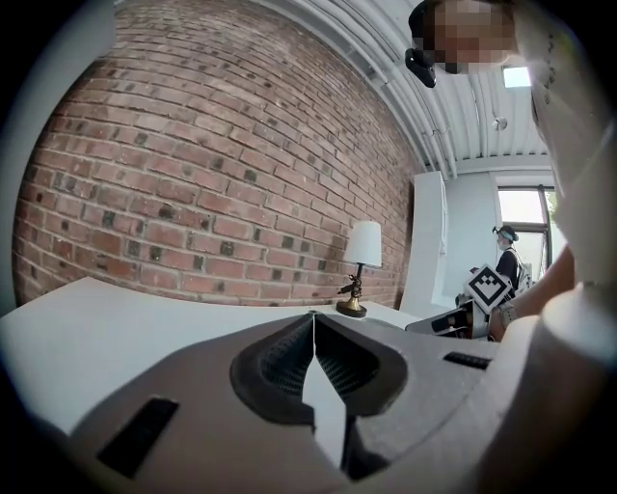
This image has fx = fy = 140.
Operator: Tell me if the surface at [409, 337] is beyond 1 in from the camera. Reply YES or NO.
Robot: YES
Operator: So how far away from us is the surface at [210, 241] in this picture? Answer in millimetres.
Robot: 358 mm
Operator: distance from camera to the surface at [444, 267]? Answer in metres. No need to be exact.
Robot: 1.39 m
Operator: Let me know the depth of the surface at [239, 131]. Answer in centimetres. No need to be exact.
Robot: 37 cm
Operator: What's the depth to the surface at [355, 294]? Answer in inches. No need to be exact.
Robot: 22 in
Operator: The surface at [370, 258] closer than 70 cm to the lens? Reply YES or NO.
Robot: YES
